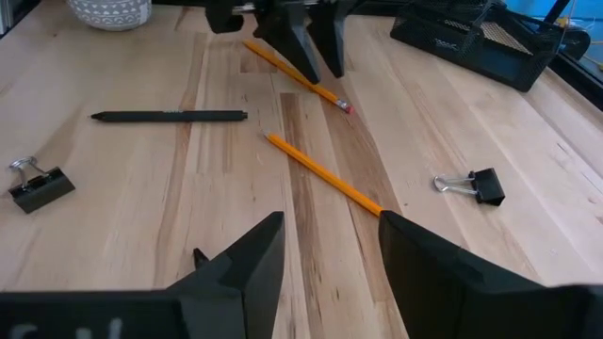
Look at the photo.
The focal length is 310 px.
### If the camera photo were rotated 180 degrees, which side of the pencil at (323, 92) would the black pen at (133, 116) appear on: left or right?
Right.

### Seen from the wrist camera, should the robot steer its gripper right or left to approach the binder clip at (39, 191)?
Left.

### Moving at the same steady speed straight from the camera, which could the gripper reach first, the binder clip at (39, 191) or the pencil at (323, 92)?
The binder clip.

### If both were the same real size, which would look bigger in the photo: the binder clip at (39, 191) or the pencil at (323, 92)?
The binder clip.

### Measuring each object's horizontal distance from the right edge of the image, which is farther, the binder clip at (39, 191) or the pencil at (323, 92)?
The binder clip.

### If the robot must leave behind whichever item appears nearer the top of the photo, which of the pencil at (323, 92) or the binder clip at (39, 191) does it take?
The binder clip.

